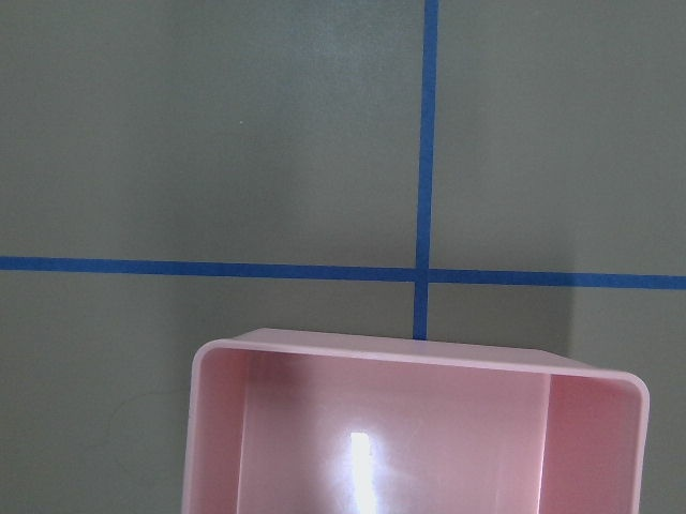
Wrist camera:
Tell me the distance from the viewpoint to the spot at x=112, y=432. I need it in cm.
It's 37.4 cm away.
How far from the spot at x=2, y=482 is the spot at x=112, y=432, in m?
I'd say 0.094 m.
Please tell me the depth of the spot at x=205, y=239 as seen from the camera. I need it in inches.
Close to 14.6 in.
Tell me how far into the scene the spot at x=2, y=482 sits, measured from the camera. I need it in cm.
Its depth is about 37.6 cm.
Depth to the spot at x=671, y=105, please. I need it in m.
That's 0.363 m.
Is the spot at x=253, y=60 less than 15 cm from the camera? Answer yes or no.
No.
